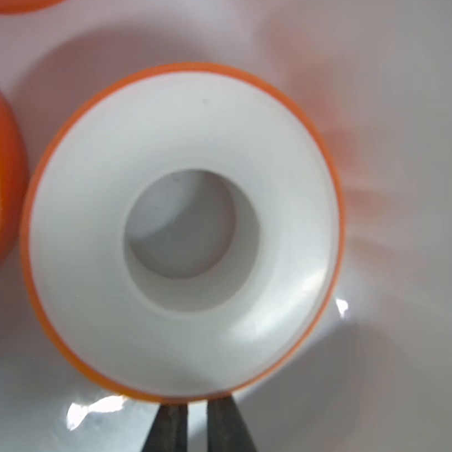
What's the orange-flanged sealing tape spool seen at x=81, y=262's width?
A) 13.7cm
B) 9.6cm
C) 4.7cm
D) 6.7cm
D

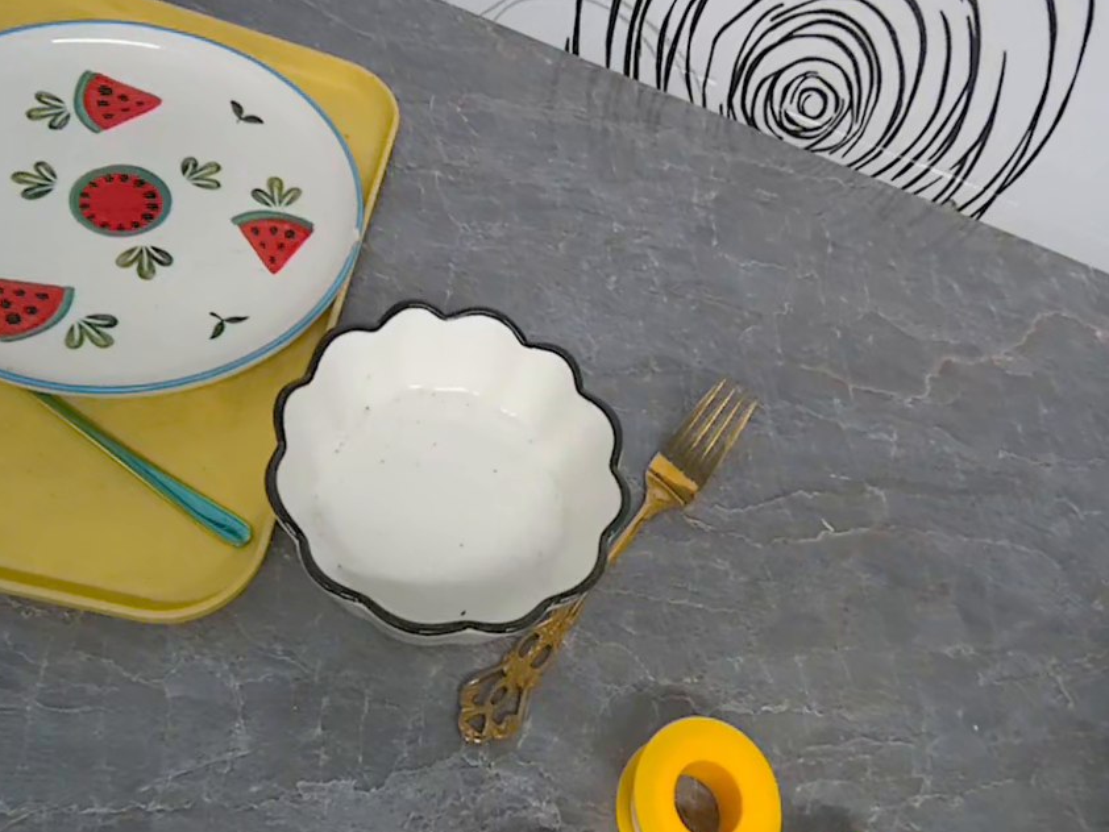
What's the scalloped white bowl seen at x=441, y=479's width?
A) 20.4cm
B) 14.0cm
B

